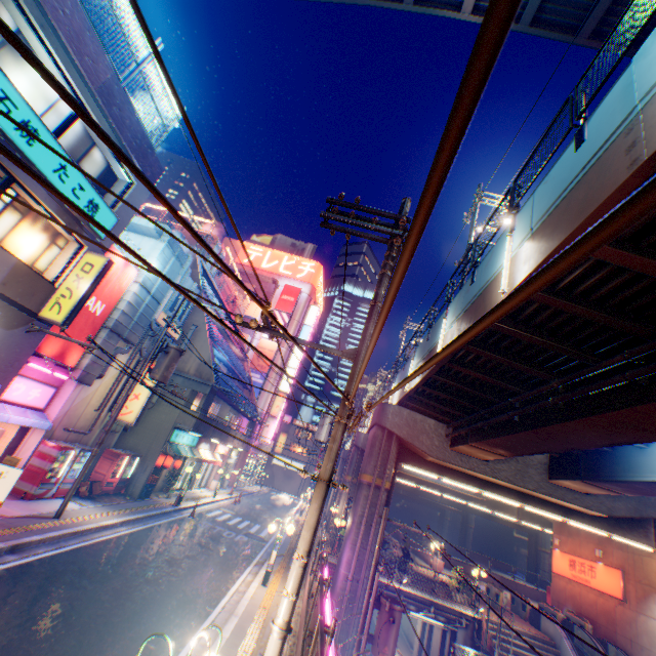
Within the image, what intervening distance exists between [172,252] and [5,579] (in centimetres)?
1372

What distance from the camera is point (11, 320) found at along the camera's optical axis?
910 cm

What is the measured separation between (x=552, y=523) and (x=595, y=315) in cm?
2892

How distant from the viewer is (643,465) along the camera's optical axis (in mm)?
12836

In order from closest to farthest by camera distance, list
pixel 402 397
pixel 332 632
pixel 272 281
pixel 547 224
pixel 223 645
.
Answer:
pixel 332 632
pixel 547 224
pixel 223 645
pixel 402 397
pixel 272 281

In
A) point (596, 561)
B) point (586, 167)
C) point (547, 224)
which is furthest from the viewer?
point (596, 561)

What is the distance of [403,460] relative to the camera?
1959cm

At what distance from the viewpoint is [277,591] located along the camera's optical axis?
1211 cm

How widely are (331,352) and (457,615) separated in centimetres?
2317

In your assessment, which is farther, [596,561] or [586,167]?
[596,561]

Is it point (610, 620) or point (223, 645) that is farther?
point (610, 620)

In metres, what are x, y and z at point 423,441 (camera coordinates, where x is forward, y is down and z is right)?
(18.70, 6.46, 5.46)

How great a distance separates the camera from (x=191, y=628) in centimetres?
840

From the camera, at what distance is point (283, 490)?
5906 cm

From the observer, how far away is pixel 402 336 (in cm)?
3122

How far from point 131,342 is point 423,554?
3221cm

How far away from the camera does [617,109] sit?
5508mm

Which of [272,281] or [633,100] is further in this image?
[272,281]

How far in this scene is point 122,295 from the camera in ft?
49.2

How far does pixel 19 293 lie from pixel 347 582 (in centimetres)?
1800

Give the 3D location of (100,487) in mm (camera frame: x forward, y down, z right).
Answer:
(16188, 7866, -11205)

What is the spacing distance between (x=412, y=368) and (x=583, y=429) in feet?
26.7

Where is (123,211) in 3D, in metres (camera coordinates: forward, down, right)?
(11.71, -4.15, -7.30)
